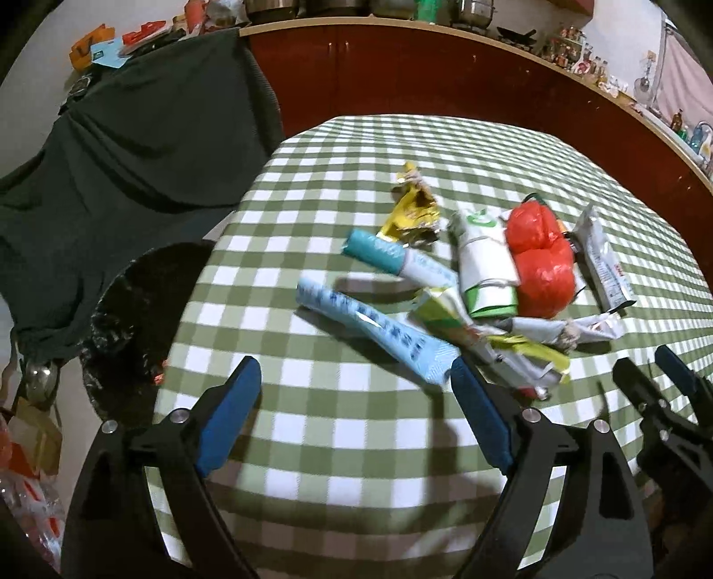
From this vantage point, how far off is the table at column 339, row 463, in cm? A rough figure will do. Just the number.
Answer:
10
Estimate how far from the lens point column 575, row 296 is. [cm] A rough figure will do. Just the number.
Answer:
16
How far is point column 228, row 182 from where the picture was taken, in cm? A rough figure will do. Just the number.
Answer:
109
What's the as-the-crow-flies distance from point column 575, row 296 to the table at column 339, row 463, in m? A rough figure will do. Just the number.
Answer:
0.20
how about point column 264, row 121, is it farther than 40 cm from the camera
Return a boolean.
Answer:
True
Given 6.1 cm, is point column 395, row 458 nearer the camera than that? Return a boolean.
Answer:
False
